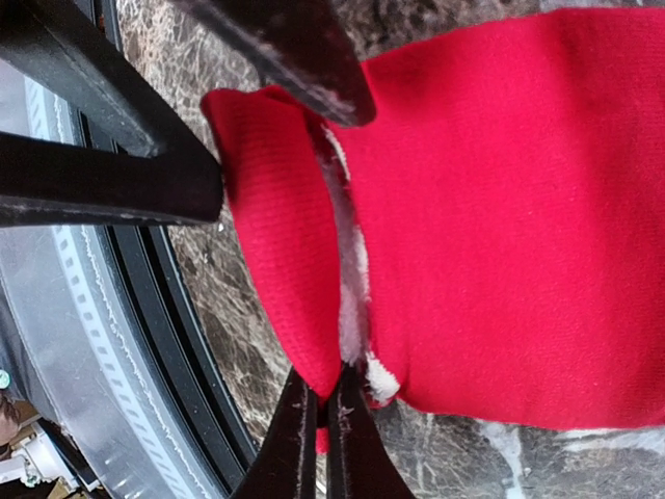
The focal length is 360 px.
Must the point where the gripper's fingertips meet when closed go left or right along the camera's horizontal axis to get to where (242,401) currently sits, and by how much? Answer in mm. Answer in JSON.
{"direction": "left", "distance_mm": 30}

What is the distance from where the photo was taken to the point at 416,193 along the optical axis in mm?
66

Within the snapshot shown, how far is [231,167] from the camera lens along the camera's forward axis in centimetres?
6.5

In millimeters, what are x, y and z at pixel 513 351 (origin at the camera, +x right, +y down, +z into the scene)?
(38, 20, 62)

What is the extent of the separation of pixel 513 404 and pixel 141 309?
0.464ft

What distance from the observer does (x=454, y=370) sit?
0.229 feet

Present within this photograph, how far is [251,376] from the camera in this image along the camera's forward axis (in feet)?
0.37

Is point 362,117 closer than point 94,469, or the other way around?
point 362,117

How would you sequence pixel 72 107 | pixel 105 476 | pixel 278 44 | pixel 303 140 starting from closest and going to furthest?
pixel 278 44, pixel 303 140, pixel 72 107, pixel 105 476

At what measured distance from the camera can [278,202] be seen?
0.219ft

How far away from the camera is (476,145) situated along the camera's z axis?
5.7 cm

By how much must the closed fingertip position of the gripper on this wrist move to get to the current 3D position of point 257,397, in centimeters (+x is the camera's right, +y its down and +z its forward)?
(-2.4, 2.1, 3.5)

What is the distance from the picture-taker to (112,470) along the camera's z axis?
0.31 m

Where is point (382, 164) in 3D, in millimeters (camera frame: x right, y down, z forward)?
(12, -17, 67)

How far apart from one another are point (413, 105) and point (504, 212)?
0.084ft

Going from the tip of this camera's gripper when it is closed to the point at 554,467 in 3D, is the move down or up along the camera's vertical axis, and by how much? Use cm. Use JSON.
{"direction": "down", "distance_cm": 2.6}

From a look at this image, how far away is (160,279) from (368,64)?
0.11m

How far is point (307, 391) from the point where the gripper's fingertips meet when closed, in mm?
17

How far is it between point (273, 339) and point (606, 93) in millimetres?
101

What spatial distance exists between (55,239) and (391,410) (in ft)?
0.68

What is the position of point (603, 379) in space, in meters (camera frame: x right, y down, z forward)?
(0.055, 0.025, 0.052)

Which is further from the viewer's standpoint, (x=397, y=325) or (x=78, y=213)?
(x=397, y=325)

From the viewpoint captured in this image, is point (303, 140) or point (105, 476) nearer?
point (303, 140)

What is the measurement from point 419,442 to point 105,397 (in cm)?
22.3

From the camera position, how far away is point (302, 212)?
0.07m

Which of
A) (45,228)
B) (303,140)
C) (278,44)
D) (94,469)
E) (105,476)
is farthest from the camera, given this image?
(94,469)

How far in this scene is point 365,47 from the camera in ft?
0.21
